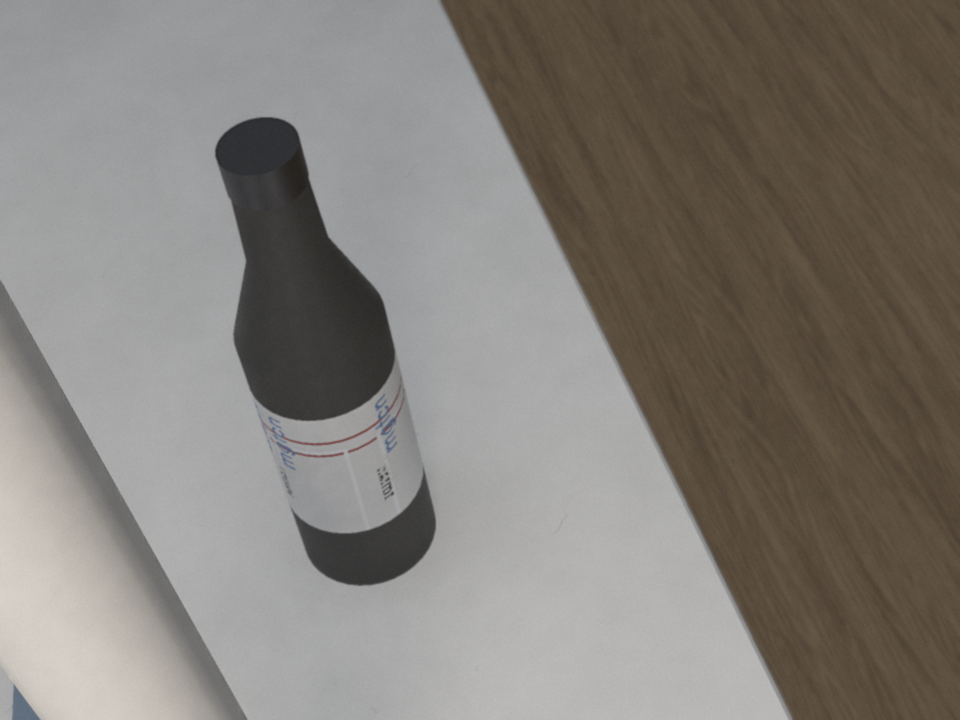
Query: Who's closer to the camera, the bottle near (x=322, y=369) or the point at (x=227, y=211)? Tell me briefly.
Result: The bottle near (x=322, y=369), by the look of it.
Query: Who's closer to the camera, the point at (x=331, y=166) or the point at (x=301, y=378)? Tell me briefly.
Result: The point at (x=301, y=378), by the look of it.
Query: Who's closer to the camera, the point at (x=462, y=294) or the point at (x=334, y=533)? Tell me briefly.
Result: The point at (x=334, y=533), by the look of it.
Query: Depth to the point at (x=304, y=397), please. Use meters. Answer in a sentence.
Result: It's about 0.668 m away.
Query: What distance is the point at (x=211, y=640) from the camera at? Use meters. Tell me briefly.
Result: Somewhere near 0.757 m.
